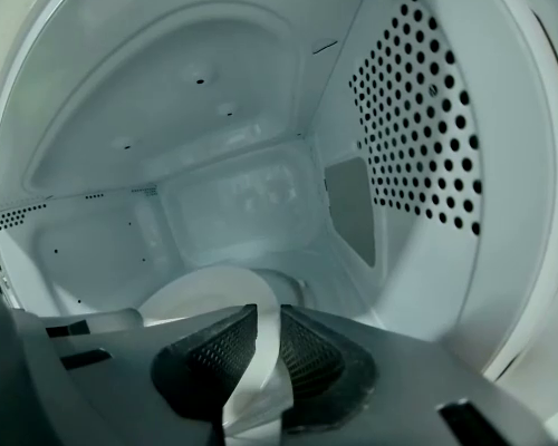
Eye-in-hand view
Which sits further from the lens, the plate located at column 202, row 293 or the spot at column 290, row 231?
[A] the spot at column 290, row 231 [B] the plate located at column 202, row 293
A
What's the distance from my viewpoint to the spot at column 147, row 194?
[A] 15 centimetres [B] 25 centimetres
B
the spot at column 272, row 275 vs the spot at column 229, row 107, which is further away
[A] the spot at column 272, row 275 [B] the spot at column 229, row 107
A
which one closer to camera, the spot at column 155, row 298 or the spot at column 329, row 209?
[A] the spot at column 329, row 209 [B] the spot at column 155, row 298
B
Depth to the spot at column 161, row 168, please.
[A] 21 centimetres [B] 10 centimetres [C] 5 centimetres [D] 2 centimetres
A
